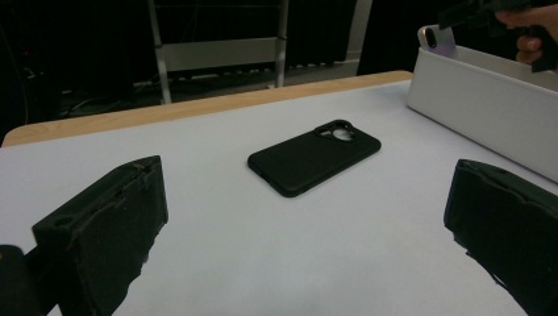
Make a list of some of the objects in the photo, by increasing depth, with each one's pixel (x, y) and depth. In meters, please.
black phone case: [294, 166], 0.310 m
white box: [498, 103], 0.358 m

